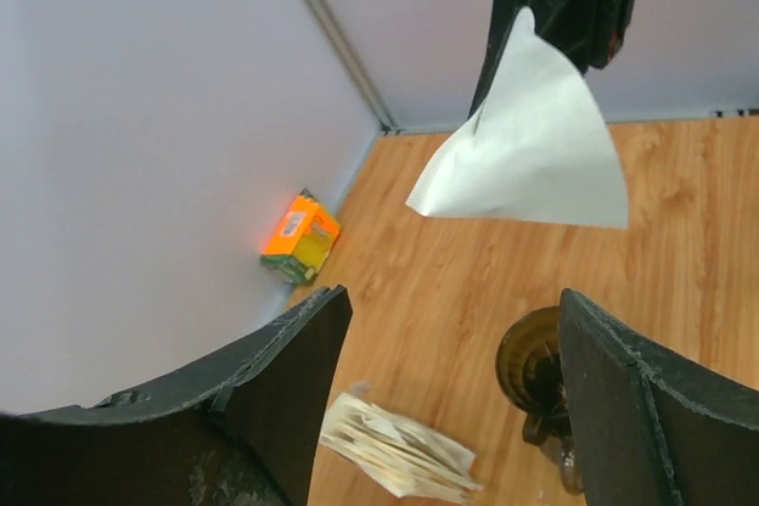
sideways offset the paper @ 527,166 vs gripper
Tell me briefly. Measured sideways from the fingers, the position of the paper @ 527,166 is 3.7 cm right.
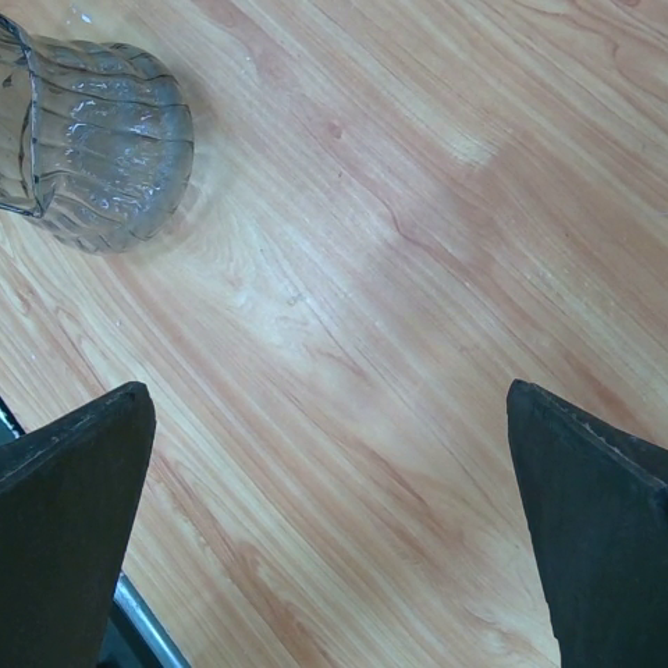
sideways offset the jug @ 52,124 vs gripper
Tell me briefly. Measured sideways from the fingers, the position of the jug @ 52,124 is 11.1 cm left.
